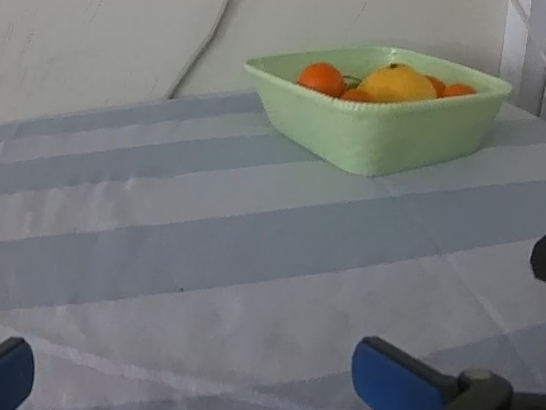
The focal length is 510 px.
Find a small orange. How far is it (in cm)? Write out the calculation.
Location: (325, 79)
Endpoints: (303, 70), (346, 86)
Size in the image = sqrt((346 - 303)^2 + (86 - 70)^2) = 46 px
Actual size: about 3.1 cm
Depth = focal length * actual size / size in the image = 510 * 3.1 / 46 = 34.4 cm
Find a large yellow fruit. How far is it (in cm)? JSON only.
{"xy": [398, 82], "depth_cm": 31.9}
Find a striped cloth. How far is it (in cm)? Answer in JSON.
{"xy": [193, 277], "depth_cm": 24.5}
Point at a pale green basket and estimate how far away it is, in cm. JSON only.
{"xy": [363, 137], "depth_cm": 29.9}
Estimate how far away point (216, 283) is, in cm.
24.1
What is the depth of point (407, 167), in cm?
32.4
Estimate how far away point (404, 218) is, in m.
0.277
